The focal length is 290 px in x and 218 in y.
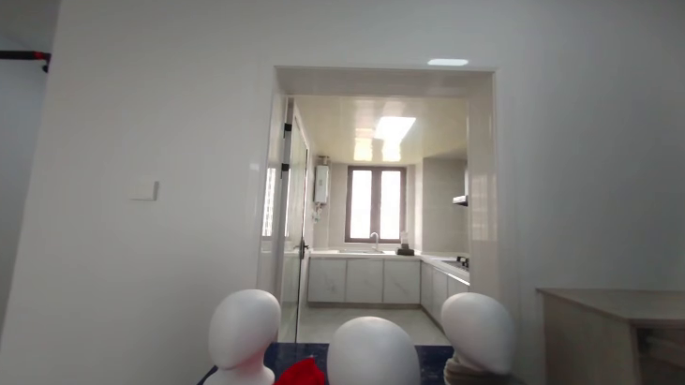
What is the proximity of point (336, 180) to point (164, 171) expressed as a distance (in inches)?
137.23

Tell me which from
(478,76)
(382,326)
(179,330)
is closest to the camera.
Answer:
(382,326)

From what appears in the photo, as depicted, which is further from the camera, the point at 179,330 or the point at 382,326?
the point at 179,330

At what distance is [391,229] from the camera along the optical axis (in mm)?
4645

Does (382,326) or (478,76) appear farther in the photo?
(478,76)

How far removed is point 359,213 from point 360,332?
4.45 m

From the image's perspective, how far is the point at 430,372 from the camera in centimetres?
78.1

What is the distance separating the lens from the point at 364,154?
469.9 cm

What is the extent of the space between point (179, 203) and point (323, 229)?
10.995 ft

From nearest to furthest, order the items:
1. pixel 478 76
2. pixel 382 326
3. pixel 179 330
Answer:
pixel 382 326
pixel 179 330
pixel 478 76

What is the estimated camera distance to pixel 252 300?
731 mm

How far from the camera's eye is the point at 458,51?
1.72 m

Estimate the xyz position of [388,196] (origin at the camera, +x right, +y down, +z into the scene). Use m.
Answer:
(0.746, 0.095, 4.760)

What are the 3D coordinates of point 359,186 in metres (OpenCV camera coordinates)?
(0.290, -0.120, 4.849)

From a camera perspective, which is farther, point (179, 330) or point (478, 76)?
point (478, 76)

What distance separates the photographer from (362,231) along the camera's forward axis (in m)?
4.67

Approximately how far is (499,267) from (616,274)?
41.9cm

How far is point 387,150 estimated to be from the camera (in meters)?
4.30

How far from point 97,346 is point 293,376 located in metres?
0.76

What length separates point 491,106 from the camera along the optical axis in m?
1.12

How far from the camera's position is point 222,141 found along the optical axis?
43.09 inches

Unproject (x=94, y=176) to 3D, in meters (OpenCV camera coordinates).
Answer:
(-0.899, -0.075, 1.084)

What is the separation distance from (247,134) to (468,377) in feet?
3.85
